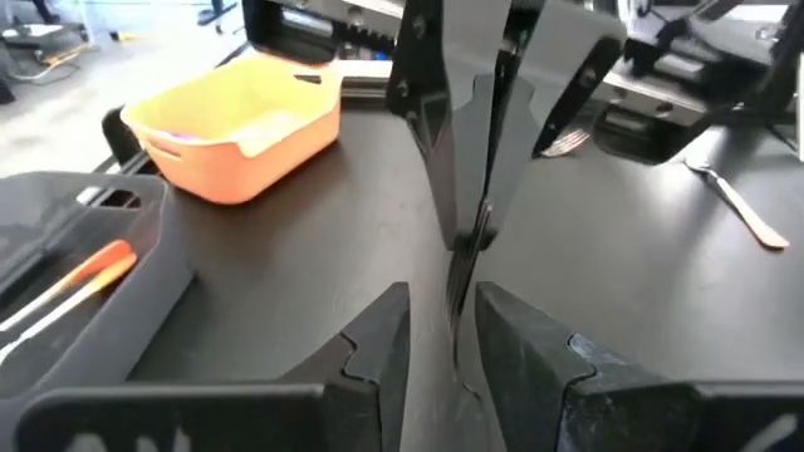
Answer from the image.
What is the camera-relative position of the handle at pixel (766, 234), in cm, with the axes x right, y down, z forward?
31.9, 0.4, 35.6

